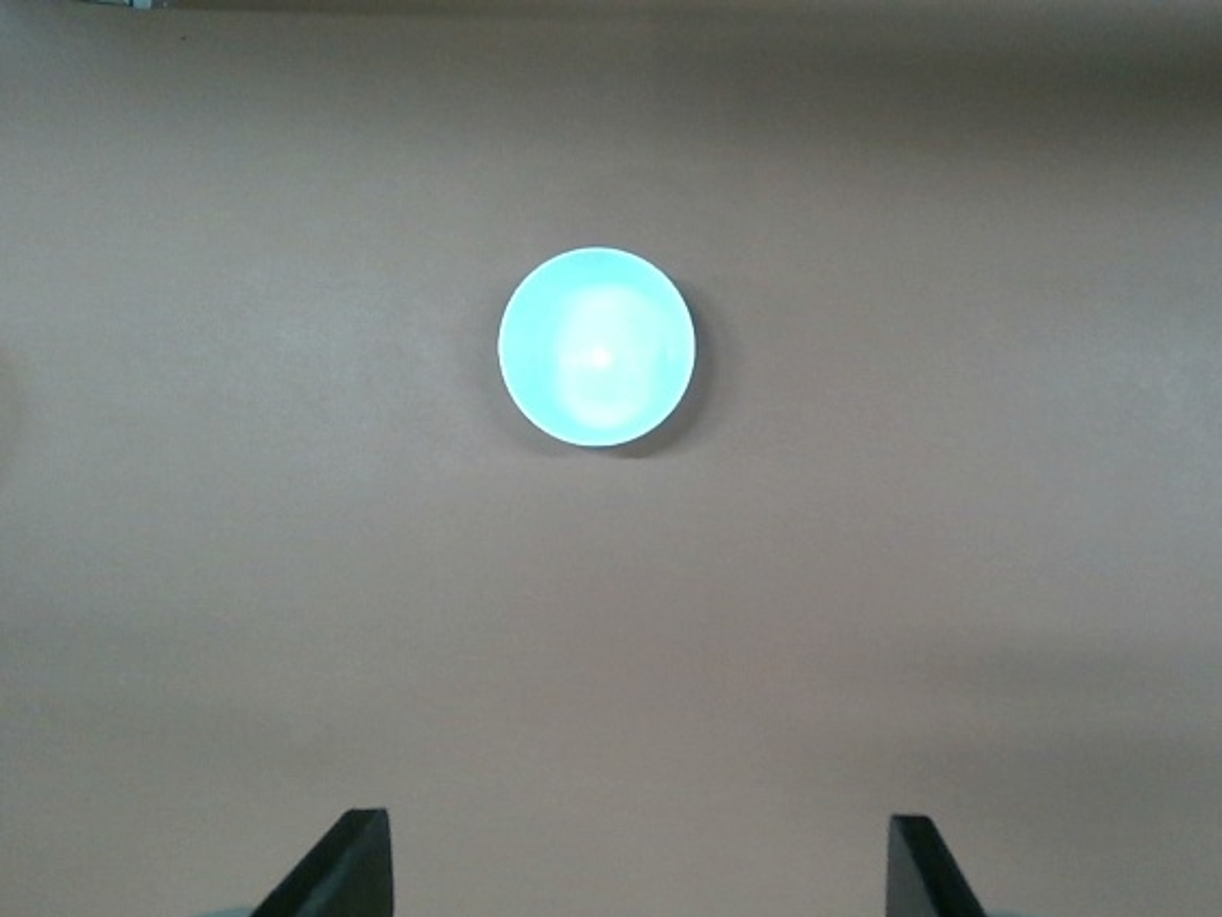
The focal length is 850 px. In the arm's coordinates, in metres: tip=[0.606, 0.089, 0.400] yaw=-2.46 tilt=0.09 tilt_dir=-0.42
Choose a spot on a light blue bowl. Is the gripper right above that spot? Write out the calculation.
Light blue bowl: pixel (598, 348)
Spot straight below the gripper: (706, 593)
Gap right in the picture ≈ -0.068 m
Gap up in the picture ≈ 0.164 m
Picture right, in the arm's axes = (cos(yaw), sin(yaw)) = (cos(-2.46), sin(-2.46)) = (-0.777, -0.630)
Picture up, in the arm's axes = (-sin(yaw), cos(yaw)) = (0.630, -0.777)
Move = gap right × picture right + gap up × picture up = -0.068 × (-0.777, -0.630) + 0.164 × (0.630, -0.777) = (0.156, -0.085) m
Target = tip + move = (0.606, 0.089) + (0.156, -0.085) = (0.762, 0.004) m
Distance to move = √(0.156² + (-0.085)²) = 0.178 m
Lined up (within 0.02 m)? 0.178 ≥ 0.02, so no
